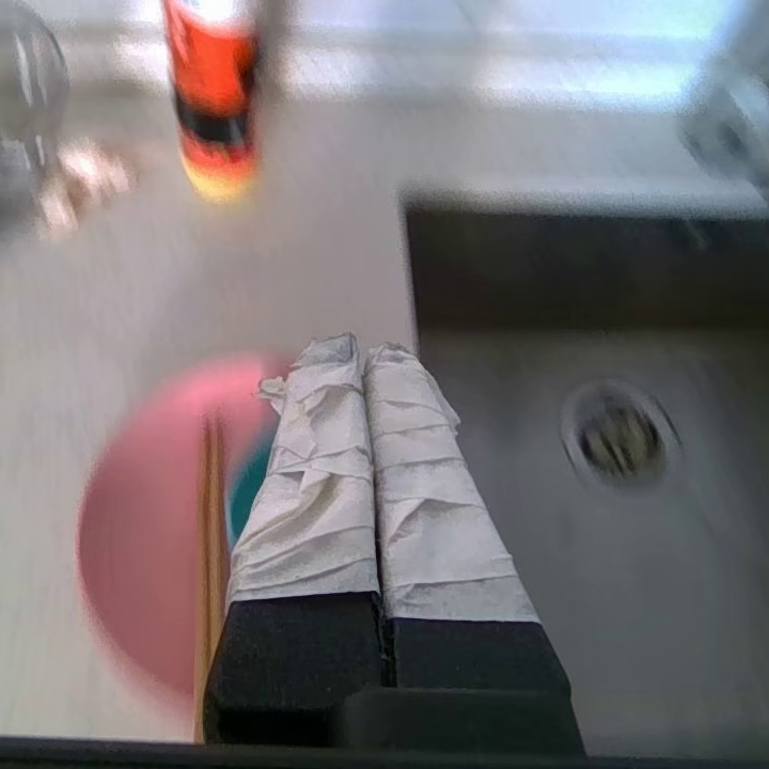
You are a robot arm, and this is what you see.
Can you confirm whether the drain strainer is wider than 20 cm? No
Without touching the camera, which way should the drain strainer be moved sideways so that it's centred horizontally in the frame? left
